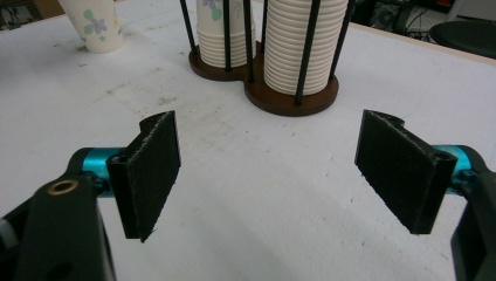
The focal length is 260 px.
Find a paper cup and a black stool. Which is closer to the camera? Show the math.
Paper cup: pixel (91, 14), depth ~ 34.1 cm
Black stool: pixel (469, 36), depth ~ 87.3 cm
Compare the depths: 34.1 < 87.3
Closer: paper cup
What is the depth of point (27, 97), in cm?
29.7
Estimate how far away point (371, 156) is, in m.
0.100
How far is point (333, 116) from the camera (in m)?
0.260
